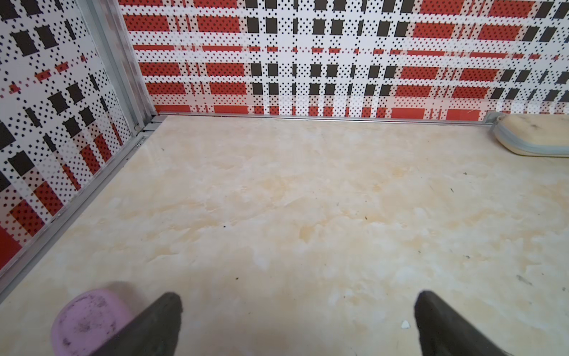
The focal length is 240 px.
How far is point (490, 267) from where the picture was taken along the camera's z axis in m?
0.224

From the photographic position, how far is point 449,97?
0.465m

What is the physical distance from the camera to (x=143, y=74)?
445 millimetres

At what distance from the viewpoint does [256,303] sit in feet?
0.671

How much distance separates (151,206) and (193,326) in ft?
0.477

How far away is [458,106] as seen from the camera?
0.477m

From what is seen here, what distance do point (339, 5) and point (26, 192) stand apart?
47.9 centimetres

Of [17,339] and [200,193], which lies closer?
[17,339]

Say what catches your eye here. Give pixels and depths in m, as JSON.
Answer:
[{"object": "lilac disc", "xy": [89, 324], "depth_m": 0.170}]

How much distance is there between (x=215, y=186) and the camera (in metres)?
0.309

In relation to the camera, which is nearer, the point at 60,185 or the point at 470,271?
the point at 470,271

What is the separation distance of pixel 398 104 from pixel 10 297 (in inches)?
22.68

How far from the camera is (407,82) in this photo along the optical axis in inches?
17.71

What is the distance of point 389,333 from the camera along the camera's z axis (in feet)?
0.611

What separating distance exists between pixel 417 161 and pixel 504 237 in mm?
132

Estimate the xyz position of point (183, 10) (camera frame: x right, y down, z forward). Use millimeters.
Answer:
(-159, -248, 382)

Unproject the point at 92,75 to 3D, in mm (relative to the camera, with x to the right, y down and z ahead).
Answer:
(-288, -145, 374)

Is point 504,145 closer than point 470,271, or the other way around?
point 470,271
